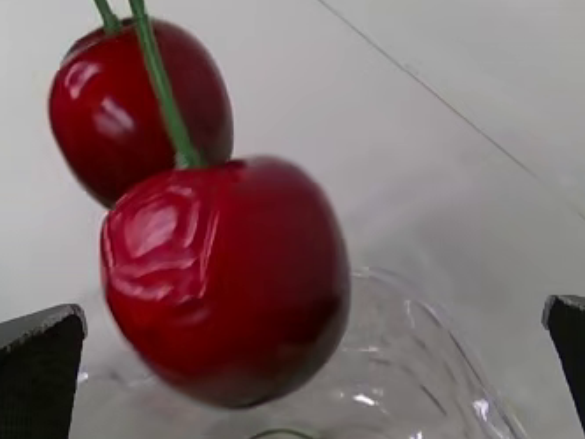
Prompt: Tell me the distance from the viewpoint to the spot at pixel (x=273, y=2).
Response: About 44.6cm

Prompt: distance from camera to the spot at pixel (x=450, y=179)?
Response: About 32.8cm

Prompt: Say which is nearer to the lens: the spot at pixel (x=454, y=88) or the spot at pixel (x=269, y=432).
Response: The spot at pixel (x=269, y=432)

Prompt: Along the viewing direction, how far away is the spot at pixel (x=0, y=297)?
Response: About 33.2cm

